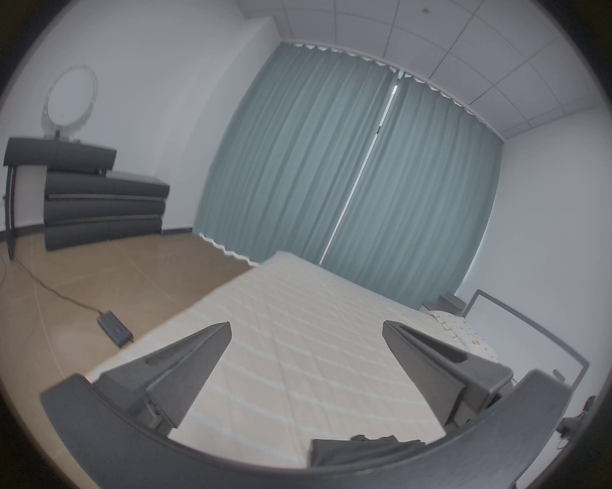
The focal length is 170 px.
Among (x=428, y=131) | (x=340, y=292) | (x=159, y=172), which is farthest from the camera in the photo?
(x=428, y=131)

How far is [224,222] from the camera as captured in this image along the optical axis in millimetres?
1853

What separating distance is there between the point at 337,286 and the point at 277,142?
1565mm

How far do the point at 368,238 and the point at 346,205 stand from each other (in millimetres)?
404

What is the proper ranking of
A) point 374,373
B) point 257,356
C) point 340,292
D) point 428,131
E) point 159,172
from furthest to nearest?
point 428,131 → point 159,172 → point 340,292 → point 374,373 → point 257,356

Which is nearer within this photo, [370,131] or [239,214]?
[370,131]

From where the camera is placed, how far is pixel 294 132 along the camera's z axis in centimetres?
156.2

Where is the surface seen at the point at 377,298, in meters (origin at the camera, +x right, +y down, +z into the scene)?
(0.594, 0.438, 1.255)

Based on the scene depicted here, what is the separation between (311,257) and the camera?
174.5 centimetres

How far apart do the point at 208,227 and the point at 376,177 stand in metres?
2.013

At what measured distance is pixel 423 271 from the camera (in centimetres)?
158.9

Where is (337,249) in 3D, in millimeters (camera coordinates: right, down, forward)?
(329, 43, 1693)

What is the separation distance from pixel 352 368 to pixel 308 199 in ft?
4.883

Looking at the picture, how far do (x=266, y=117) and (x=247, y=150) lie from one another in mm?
446

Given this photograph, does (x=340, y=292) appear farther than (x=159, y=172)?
No

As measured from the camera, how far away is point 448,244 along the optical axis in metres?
1.491

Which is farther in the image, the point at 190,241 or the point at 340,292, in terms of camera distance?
the point at 190,241

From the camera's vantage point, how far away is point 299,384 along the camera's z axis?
1.141 ft

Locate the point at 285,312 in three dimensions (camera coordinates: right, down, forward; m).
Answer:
(-0.077, 0.271, 0.633)

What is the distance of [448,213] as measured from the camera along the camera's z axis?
4.728 ft

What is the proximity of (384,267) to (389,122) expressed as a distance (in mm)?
1556

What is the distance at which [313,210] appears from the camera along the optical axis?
1.671m

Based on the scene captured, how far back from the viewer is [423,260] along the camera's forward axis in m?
1.570
